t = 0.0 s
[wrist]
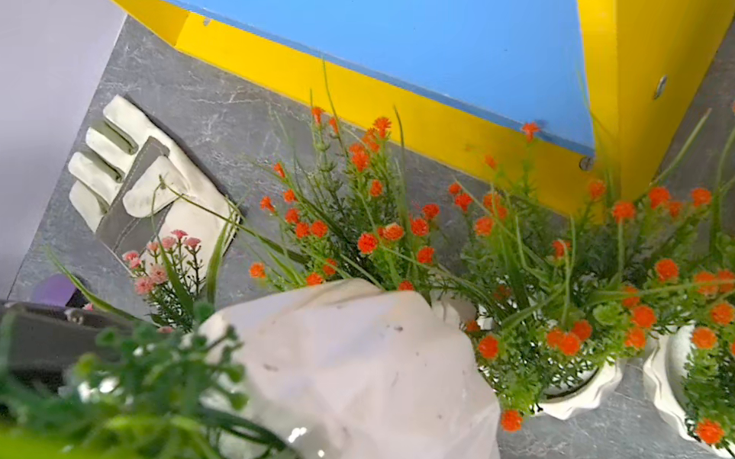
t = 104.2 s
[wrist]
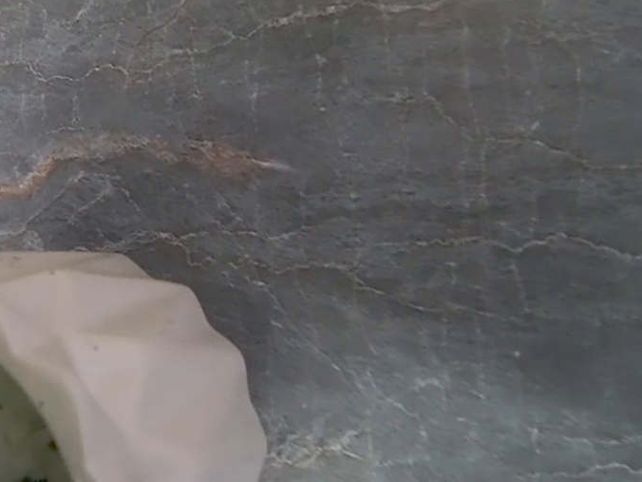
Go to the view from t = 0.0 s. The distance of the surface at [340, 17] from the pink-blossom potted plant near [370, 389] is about 26.2 cm.
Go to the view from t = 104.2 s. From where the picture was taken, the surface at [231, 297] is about 22.2 cm away.
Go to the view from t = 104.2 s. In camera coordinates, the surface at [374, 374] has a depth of 21.6 cm.
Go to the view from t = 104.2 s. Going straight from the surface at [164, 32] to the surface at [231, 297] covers 9.5 cm.
